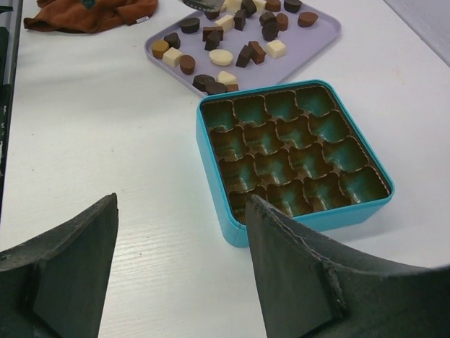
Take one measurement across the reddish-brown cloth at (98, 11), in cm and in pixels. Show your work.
Real size ≈ 20.5 cm
Endpoints: (40, 11), (154, 11)
Apparent size = 154 - 40 = 114 px
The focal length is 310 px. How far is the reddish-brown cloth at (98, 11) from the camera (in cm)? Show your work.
Distance = focal length × real size / apparent size = 310 × 20.5 / 114 = 55.7 cm
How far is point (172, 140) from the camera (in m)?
0.44
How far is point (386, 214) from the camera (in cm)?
37.5
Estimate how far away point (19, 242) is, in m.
0.36
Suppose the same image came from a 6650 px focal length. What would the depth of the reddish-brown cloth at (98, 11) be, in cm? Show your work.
Distance = focal length × real size / apparent size = 6650 × 20.5 / 114 = 1195.8 cm
